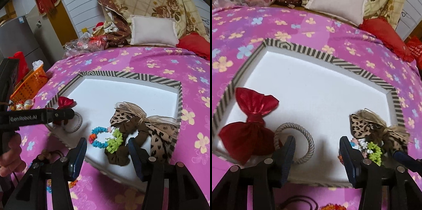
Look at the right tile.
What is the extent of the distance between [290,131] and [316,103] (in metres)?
0.07

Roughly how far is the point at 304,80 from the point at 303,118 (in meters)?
0.08

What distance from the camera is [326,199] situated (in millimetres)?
132

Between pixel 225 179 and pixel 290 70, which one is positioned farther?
pixel 290 70

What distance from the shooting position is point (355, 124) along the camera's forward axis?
0.20 meters

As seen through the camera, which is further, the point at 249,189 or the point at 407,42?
the point at 407,42

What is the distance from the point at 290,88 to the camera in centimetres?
20.2

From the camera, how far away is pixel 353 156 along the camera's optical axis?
8.3 cm

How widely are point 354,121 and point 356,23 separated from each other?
0.76 meters

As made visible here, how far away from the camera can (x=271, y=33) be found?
27.7 centimetres

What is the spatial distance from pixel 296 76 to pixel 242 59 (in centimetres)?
12.7

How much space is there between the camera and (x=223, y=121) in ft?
0.43

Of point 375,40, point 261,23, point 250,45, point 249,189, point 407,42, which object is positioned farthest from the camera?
point 407,42

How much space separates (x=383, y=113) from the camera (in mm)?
250

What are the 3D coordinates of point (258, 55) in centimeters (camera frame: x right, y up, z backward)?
(-11.2, 9.7, -19.5)

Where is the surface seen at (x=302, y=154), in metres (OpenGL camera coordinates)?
(-0.020, -0.069, -0.155)

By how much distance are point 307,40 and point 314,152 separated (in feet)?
0.90

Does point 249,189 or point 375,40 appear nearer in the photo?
point 249,189

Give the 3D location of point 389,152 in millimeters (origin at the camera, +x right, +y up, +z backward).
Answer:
(153, -97, -199)

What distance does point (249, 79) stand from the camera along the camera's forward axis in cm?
18.5

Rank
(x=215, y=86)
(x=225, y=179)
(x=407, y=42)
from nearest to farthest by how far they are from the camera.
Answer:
(x=225, y=179)
(x=215, y=86)
(x=407, y=42)

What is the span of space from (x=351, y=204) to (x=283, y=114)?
0.609 ft

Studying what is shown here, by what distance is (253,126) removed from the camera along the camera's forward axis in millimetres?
133
